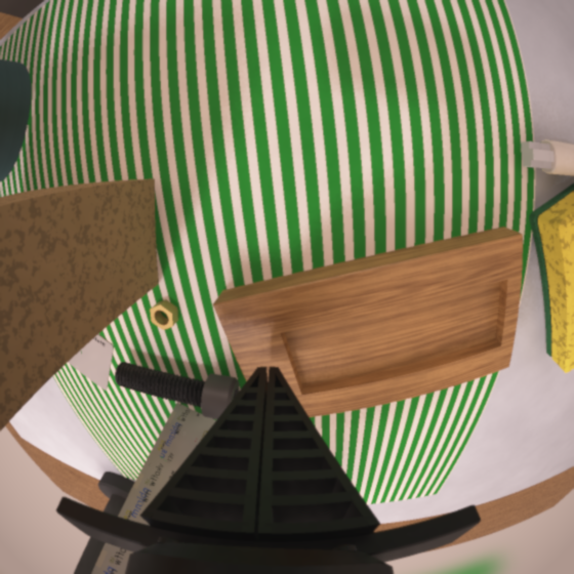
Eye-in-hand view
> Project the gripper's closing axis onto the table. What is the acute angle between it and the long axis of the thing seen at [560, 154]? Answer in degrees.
10
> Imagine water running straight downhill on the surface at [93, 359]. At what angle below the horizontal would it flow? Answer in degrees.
0
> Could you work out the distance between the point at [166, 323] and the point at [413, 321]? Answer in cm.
12.0
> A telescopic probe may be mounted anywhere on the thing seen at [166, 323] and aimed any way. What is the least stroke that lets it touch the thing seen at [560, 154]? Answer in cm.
18.2
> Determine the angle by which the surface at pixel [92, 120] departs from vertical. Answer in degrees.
90
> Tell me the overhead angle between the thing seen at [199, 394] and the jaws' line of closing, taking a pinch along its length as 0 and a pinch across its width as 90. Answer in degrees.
4
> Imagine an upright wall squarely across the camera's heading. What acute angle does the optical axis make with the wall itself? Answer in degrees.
23
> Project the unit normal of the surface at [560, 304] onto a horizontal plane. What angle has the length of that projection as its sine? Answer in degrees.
90
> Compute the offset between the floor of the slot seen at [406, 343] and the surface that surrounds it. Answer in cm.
0.7
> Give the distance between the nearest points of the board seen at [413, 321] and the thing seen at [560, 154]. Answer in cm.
3.1
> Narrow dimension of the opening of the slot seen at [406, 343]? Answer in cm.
3.7
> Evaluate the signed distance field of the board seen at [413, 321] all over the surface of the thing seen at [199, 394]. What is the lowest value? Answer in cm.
0.9
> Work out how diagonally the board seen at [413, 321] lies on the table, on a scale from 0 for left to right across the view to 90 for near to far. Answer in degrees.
16
